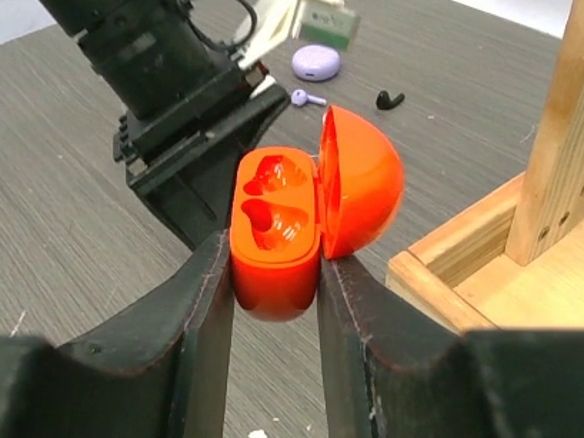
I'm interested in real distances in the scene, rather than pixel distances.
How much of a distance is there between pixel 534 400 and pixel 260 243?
0.098 meters

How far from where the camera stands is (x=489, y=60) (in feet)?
1.856

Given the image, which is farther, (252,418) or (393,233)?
(393,233)

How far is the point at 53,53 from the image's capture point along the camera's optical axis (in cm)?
63.2

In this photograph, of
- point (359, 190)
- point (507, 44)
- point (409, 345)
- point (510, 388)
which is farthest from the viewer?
point (507, 44)

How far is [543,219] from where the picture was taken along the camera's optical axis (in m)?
0.346

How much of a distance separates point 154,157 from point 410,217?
201 millimetres

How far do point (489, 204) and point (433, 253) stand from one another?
56 mm

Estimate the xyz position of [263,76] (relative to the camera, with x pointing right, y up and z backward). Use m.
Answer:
(-0.016, 0.078, -0.301)

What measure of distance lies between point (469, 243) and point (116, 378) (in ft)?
1.039

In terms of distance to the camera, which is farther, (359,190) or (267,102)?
(267,102)

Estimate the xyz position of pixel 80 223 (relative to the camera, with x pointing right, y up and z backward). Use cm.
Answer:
(-16.3, -0.3, -43.2)

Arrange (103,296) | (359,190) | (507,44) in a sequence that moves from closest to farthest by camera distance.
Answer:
(359,190), (103,296), (507,44)

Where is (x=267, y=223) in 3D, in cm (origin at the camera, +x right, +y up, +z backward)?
(-0.6, -0.1, -13.6)

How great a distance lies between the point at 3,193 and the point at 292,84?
11.09 inches

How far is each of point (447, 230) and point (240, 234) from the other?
23.3 cm

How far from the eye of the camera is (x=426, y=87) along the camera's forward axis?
1.763ft

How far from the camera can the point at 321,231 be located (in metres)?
0.129

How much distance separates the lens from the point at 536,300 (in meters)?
0.354

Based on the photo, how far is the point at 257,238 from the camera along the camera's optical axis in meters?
0.129

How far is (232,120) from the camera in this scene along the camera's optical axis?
0.299 metres

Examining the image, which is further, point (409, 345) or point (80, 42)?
point (80, 42)

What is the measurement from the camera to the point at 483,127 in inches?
19.21
